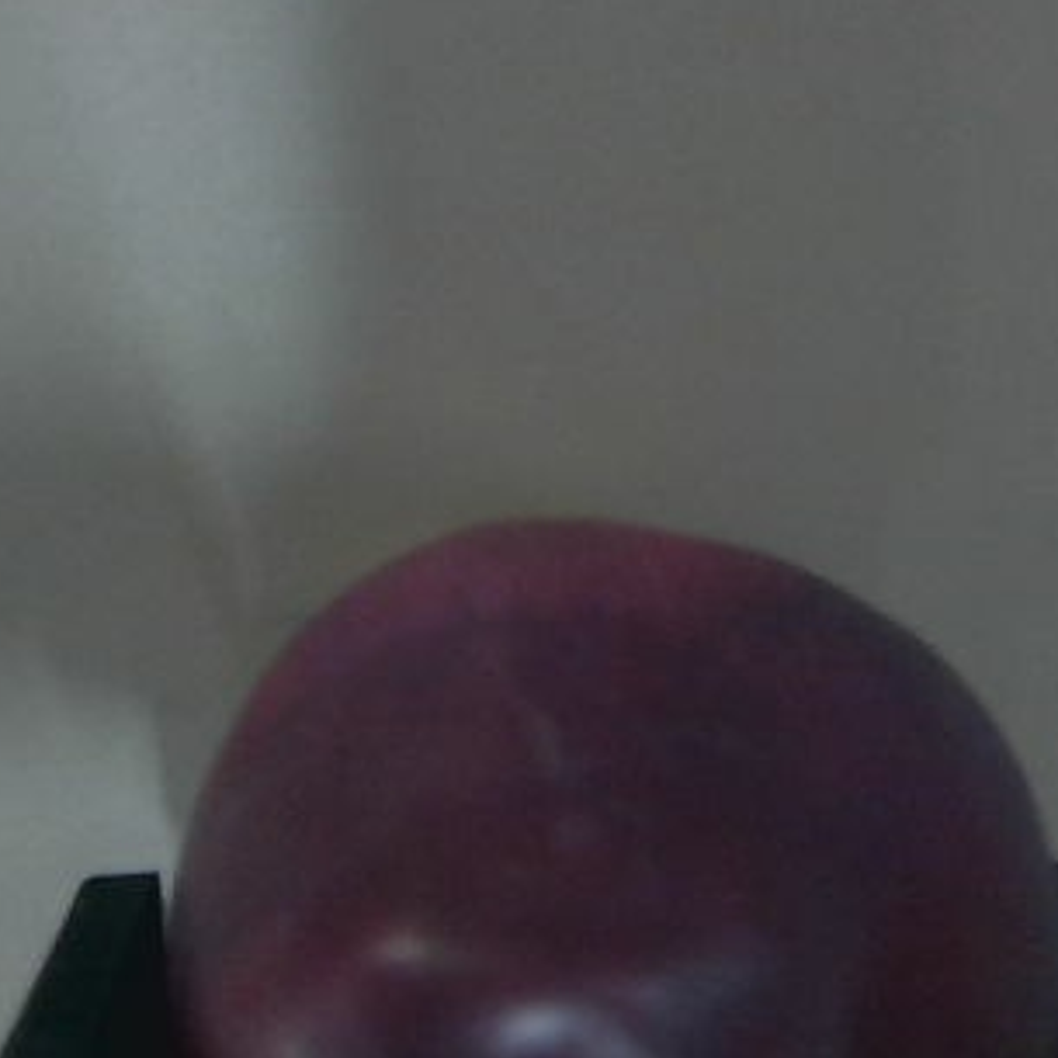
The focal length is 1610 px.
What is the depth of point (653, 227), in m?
0.158
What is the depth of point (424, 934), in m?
0.126
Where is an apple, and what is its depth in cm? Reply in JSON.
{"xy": [608, 848], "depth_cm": 12.8}
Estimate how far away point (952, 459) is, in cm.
16.2
